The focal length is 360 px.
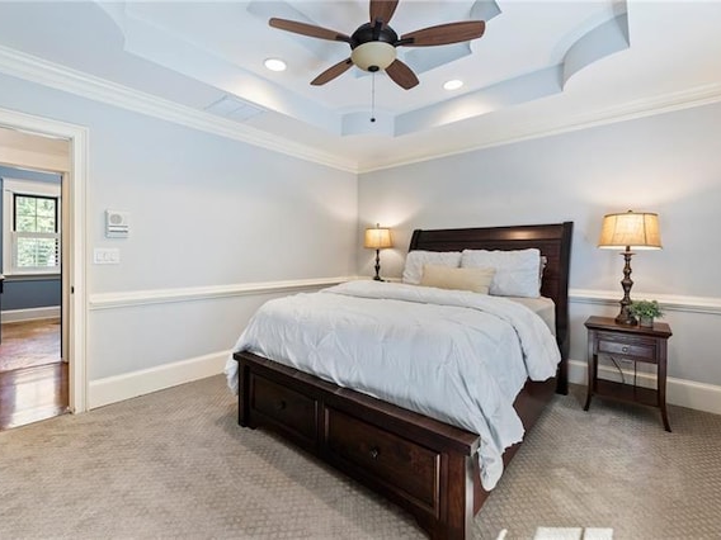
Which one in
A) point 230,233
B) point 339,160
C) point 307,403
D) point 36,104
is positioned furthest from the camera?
point 339,160

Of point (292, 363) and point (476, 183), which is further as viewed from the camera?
point (476, 183)

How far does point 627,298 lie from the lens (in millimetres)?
2863

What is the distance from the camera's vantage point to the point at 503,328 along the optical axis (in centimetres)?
198

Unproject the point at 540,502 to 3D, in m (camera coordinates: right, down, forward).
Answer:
(0.88, 1.14, 1.79)

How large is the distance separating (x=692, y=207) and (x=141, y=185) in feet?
14.6

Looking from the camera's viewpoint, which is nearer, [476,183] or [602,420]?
[602,420]

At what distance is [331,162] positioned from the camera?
184 inches

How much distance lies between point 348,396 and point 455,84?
2.82 metres

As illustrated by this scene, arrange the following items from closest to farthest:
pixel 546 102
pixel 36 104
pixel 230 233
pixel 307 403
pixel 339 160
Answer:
pixel 307 403
pixel 36 104
pixel 546 102
pixel 230 233
pixel 339 160

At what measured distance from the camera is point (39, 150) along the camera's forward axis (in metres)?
3.44

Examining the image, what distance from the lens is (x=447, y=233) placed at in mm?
4153

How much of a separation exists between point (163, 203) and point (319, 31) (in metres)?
2.00

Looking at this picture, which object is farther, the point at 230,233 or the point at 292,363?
the point at 230,233

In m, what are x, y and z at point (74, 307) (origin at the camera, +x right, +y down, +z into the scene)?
(-2.18, 0.29, 2.64)

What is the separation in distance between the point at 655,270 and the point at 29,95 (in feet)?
16.2

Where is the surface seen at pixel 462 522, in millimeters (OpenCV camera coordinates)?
(409, 1021, 1454)

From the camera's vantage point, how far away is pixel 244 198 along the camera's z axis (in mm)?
3728

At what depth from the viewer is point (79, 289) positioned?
2.65 m

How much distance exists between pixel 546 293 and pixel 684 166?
1.41 m

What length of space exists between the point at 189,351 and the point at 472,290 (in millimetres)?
2685

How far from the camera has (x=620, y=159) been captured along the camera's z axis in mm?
3176

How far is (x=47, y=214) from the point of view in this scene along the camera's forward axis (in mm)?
6162
